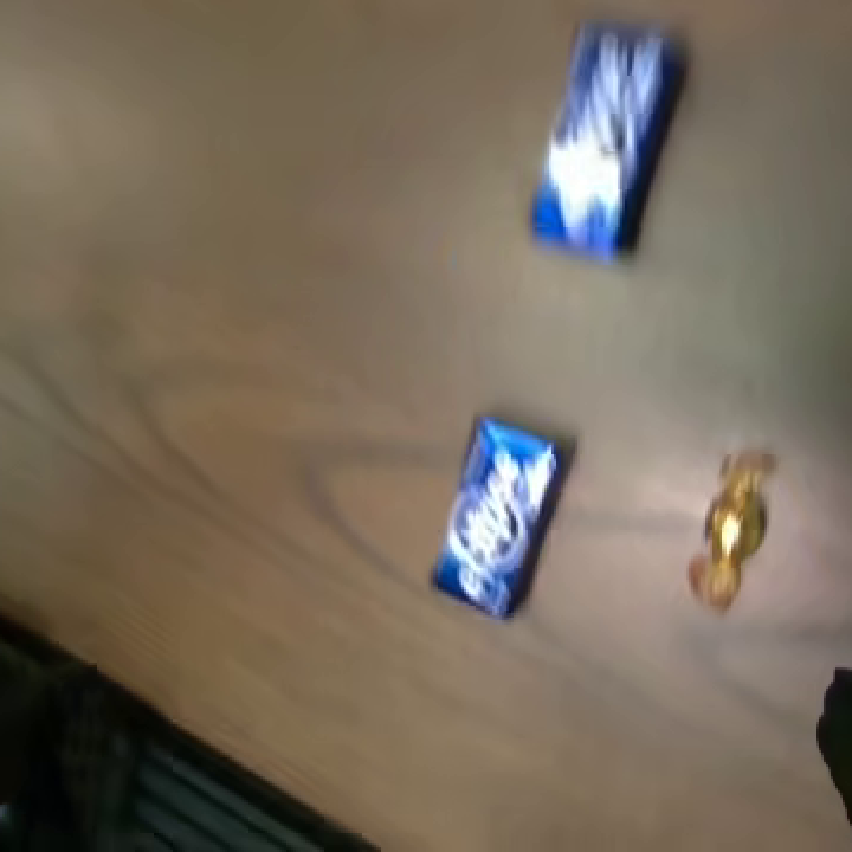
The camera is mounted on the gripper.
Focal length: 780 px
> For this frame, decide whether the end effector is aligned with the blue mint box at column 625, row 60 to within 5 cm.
No.
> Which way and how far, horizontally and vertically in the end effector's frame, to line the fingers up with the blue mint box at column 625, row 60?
4.9 cm right, 6.1 cm up.
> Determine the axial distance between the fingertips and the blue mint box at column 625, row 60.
22.3 cm.
